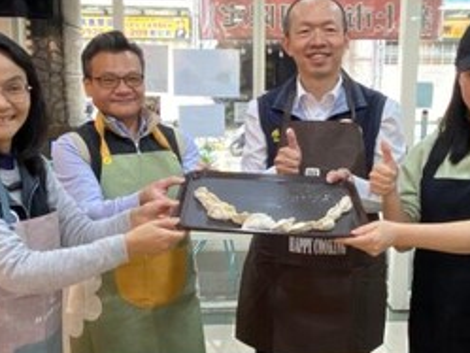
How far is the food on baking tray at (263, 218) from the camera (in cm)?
146.4
